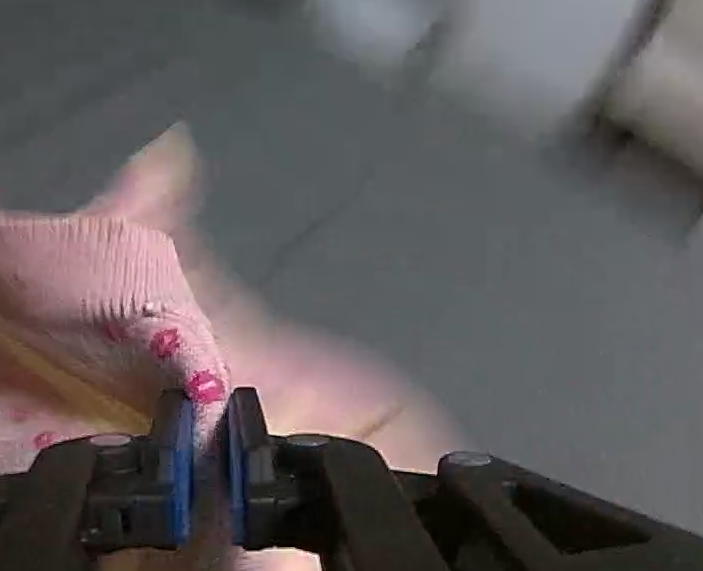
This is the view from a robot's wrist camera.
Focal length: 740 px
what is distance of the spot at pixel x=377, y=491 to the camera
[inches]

approximately 3.4 in

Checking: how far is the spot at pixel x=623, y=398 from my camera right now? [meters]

approximately 0.505 m

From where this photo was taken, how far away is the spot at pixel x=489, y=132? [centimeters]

approximately 72.7 cm

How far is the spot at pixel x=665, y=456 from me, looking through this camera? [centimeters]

approximately 47.6 cm

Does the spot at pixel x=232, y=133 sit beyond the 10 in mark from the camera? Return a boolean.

true

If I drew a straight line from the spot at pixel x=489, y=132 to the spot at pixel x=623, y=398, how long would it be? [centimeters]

approximately 32.5 cm

